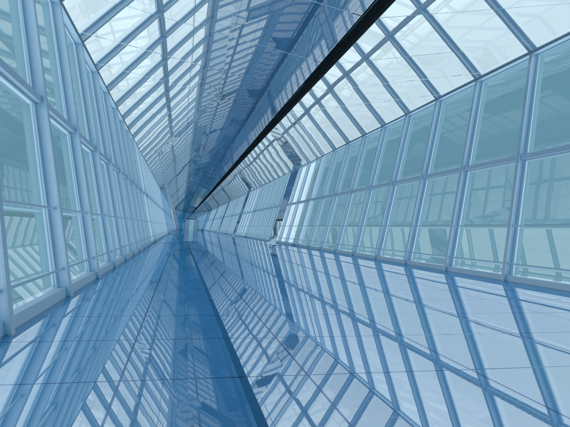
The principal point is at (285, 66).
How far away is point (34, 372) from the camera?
2.56m

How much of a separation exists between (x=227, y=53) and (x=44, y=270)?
13620 mm

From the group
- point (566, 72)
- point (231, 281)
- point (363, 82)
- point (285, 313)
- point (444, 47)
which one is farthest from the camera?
point (566, 72)

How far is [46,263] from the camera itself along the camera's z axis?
55.7 feet

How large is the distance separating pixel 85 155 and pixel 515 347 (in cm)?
1818

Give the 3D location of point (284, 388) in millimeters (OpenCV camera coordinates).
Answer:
(-1, 1643, 2402)

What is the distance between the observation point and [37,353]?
2938 mm

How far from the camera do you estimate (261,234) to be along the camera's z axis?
34.5 m

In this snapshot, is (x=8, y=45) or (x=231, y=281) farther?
(x=8, y=45)

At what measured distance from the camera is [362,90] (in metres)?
10.9

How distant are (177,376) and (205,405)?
0.48 meters

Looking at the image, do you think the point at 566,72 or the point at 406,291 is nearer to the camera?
the point at 406,291

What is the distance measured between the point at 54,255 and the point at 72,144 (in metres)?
2.58

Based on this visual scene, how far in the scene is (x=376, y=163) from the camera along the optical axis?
17.0m

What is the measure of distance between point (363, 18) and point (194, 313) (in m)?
4.33

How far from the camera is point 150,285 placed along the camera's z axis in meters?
6.40

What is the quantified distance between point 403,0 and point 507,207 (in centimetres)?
3903

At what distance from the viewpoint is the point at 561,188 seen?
138 ft

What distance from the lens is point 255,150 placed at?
1801 cm

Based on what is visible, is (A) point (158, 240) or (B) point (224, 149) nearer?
(B) point (224, 149)

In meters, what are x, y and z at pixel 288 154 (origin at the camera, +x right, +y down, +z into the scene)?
(0.16, 3.95, 21.28)

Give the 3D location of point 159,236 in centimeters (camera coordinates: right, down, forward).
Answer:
(-600, 810, 2252)

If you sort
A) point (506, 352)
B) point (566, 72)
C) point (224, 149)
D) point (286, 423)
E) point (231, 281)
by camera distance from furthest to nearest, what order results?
1. point (566, 72)
2. point (224, 149)
3. point (231, 281)
4. point (506, 352)
5. point (286, 423)
